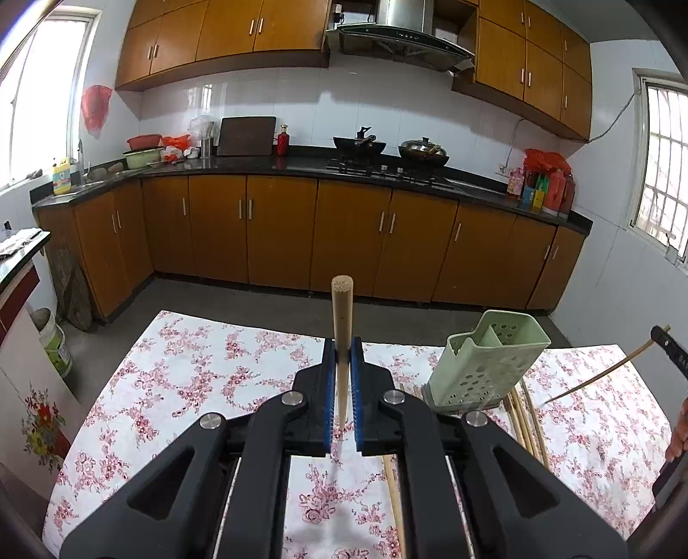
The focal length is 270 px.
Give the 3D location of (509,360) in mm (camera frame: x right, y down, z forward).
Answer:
(201, 98, 265)

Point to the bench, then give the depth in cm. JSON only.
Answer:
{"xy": [181, 379], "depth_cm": 30.9}

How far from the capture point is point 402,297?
5.316 feet

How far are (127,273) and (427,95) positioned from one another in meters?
2.325

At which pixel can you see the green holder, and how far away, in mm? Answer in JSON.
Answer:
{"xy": [486, 365], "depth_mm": 264}

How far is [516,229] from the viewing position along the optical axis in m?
1.365

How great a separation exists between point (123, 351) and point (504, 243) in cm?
225.0

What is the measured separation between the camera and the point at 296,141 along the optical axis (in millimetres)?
1671

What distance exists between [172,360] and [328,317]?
46.84 inches

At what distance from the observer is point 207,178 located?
124.7cm

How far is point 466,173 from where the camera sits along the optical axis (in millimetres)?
1736

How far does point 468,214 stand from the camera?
1.342m

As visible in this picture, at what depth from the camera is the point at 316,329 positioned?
1404 mm

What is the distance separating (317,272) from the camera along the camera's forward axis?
1.542 m

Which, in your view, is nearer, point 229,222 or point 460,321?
point 229,222

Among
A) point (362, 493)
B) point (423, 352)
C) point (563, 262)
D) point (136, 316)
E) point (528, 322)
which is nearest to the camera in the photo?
point (362, 493)

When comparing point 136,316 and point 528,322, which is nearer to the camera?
point 528,322

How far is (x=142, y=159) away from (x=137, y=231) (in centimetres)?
61.3

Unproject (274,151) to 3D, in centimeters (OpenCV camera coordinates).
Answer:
(-48.1, -90.2, 167.4)
